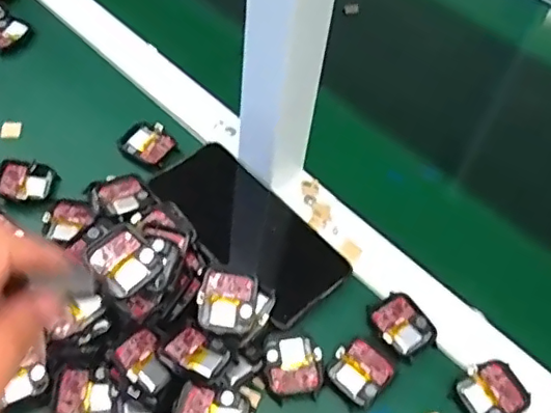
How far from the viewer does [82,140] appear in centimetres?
66.9

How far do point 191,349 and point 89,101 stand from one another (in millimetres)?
371

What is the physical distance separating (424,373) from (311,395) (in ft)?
0.263

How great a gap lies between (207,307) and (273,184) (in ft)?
0.426

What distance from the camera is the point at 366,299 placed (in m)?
0.442

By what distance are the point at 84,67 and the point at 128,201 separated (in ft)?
0.795

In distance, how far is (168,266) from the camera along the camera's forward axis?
379 millimetres

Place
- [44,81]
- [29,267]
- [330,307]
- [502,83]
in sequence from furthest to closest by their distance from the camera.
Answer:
[502,83] > [44,81] > [330,307] > [29,267]

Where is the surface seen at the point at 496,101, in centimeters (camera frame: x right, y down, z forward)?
(31.1, -14.9, 85.5)

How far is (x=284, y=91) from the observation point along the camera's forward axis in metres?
0.413

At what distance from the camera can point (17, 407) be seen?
0.377 metres

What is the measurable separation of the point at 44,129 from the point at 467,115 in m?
0.601

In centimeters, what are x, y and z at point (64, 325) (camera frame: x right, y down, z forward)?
(-13.3, 7.5, 37.9)

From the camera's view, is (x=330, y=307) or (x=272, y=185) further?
(x=272, y=185)

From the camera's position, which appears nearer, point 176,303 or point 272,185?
point 176,303

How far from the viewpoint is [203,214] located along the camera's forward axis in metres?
0.691

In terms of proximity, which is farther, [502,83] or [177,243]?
[502,83]

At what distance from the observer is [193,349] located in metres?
0.383

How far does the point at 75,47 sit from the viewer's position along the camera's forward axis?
0.616m

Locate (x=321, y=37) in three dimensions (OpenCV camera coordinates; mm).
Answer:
(30, -110, 394)

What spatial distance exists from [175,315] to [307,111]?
17.7 cm

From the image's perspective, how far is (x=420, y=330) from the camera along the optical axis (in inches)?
16.83

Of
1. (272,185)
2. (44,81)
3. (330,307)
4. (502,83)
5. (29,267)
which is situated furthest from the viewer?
(502,83)
